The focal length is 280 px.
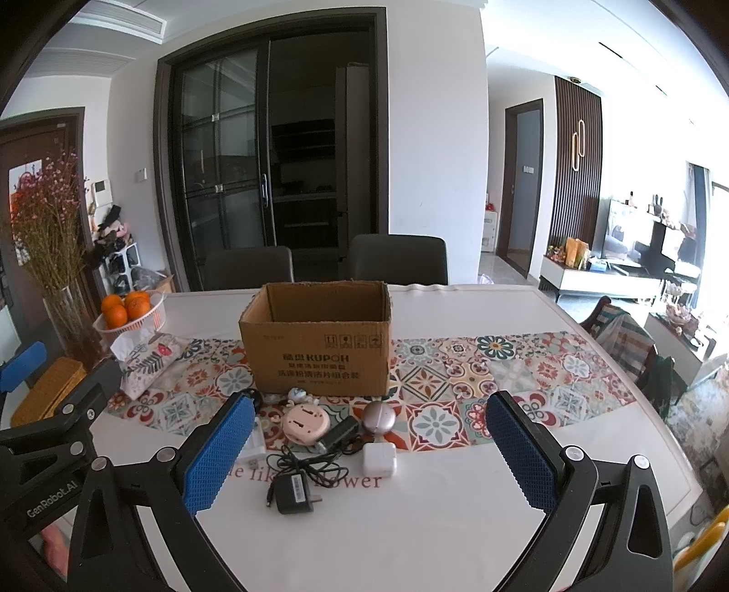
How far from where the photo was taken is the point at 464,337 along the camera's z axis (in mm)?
624

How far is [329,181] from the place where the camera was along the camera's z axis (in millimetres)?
2924

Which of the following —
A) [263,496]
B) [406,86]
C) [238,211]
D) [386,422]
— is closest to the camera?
[263,496]

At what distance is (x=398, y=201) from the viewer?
4.996 feet

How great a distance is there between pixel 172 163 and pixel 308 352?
195.0cm

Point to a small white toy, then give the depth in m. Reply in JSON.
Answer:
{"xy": [301, 394], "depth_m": 0.437}

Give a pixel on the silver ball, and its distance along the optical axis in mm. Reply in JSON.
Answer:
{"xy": [379, 418], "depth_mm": 393}

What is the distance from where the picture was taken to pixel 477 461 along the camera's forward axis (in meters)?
0.344

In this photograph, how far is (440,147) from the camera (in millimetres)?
1364

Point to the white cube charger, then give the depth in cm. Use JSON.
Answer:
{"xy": [379, 459], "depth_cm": 33.1}

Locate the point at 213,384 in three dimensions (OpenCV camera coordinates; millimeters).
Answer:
(-309, 140, 484)

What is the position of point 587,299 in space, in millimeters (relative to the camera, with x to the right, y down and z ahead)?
(2290, -145, 2279)

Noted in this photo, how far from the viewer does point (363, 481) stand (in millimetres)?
328

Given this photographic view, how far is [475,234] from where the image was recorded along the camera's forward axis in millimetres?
1626

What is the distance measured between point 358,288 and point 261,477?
358 millimetres

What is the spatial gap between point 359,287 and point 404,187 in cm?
120.3

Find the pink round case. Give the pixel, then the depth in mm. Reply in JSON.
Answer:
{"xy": [305, 424], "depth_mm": 375}

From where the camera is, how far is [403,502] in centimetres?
29.8

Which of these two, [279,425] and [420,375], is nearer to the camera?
[279,425]

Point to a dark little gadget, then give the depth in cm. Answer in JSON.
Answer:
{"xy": [340, 433], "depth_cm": 37.0}

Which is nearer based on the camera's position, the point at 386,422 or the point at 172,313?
the point at 386,422

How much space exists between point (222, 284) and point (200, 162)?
1.213 m

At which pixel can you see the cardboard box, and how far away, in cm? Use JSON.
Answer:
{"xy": [319, 351], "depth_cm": 40.8}
